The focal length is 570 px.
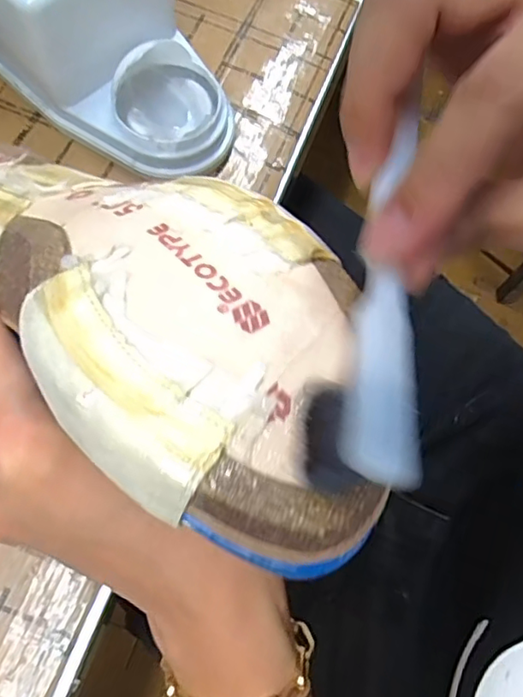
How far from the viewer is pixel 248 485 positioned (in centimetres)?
12.0

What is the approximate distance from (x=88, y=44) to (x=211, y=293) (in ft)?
0.806

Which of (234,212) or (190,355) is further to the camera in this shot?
(234,212)

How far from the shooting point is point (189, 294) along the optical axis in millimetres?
147

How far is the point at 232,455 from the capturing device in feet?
0.399

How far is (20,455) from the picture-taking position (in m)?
0.156

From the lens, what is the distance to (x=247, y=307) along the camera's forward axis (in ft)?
0.481

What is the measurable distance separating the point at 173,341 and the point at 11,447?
0.056m

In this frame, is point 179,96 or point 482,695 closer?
point 482,695

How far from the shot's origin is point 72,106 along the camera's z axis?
0.336 metres

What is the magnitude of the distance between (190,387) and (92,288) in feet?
0.119

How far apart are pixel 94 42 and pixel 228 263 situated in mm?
239

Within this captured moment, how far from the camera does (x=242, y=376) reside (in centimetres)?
13.3

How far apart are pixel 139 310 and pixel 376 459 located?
0.066 m

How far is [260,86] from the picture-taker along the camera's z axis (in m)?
0.383

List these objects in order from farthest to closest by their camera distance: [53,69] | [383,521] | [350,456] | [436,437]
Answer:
[436,437] → [383,521] → [53,69] → [350,456]

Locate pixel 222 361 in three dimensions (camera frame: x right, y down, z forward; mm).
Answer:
(-9, 2, 135)

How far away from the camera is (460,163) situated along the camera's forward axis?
121 millimetres

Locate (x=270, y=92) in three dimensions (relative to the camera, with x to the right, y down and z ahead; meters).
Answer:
(0.007, -0.182, 0.385)

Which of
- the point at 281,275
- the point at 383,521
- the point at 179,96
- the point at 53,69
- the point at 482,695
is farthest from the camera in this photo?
the point at 383,521

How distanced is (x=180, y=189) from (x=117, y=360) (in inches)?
2.77

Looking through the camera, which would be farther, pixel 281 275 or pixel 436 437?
pixel 436 437

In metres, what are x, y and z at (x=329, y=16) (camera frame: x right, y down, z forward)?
(0.051, -0.254, 0.407)
